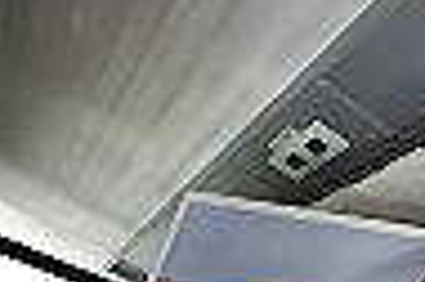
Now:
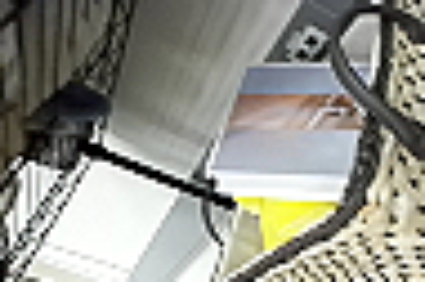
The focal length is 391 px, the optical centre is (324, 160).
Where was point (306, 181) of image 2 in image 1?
out of view
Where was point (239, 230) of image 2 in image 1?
out of view
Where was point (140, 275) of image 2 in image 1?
out of view
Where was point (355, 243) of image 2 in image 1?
out of view
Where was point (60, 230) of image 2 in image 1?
out of view
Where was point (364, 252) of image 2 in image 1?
out of view
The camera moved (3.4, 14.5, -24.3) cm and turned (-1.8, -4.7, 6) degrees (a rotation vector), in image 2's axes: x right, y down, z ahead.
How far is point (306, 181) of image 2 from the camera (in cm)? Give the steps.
Match in image 1: out of view, so can't triangulate
Depth ≈ 37.7 cm
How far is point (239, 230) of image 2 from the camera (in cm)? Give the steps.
Match in image 1: out of view, so can't triangulate
Depth ≈ 56.1 cm
